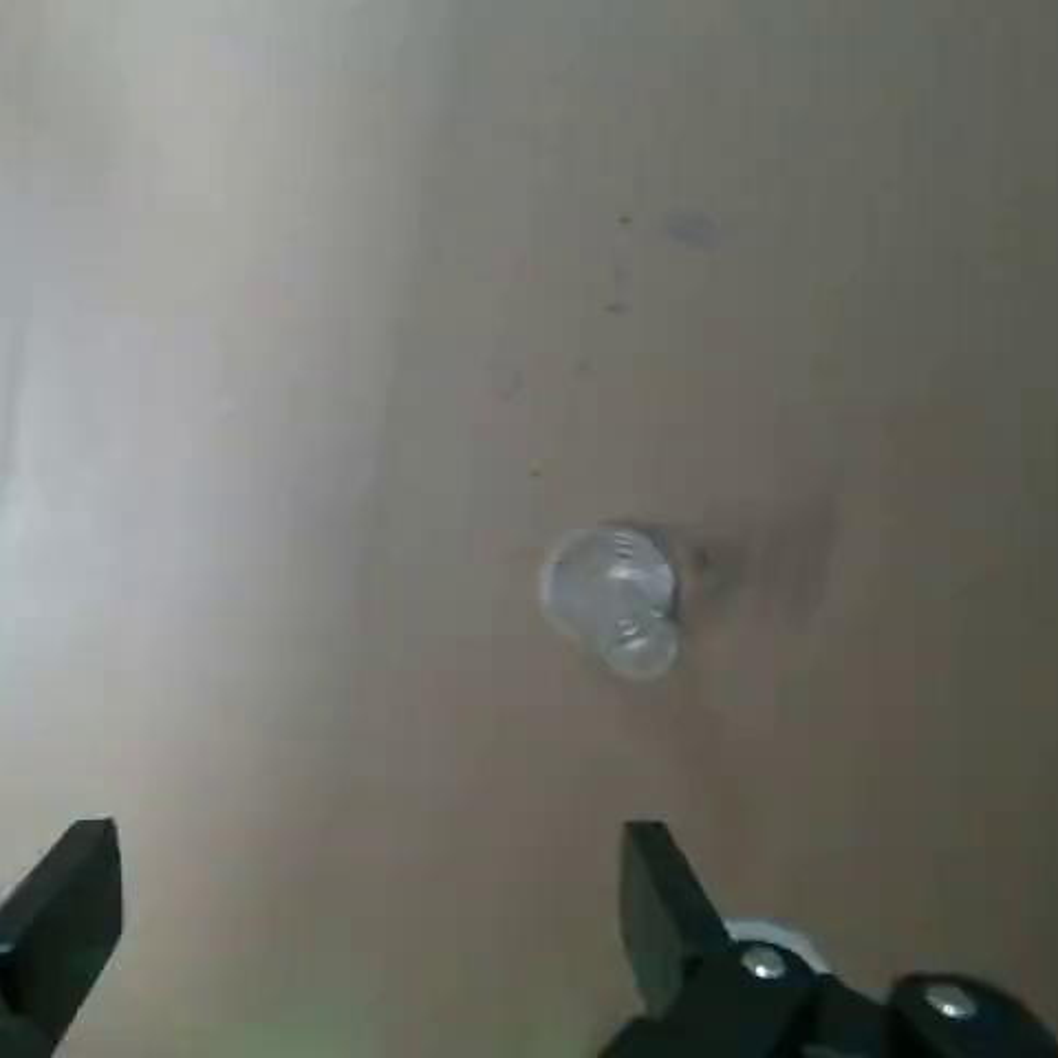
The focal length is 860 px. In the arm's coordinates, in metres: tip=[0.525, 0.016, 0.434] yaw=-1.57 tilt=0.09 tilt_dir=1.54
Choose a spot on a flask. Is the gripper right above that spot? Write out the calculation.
Flask: pixel (616, 596)
Spot straight below the gripper: (472, 540)
Gap right in the picture ≈ 0.097 m
Gap up in the picture ≈ -0.037 m
Picture right, in the arm's axes = (cos(yaw), sin(yaw)) = (cos(-1.57), sin(-1.57)) = (0.001, -1.000)
Picture up, in the arm's axes = (-sin(yaw), cos(yaw)) = (1.000, 0.001)
Move = gap right · picture right + gap up · picture up = 0.097 · (0.001, -1.000) + (-0.037) · (1.000, 0.001) = (-0.037, -0.097) m
New position = tip + move = (0.525, 0.016) + (-0.037, -0.097) = (0.488, -0.081) m
Distance to move = √((-0.037)² + (-0.097)²) = 0.104 m
Lined up (within 0.02 m)? 0.104 ≥ 0.02, so no
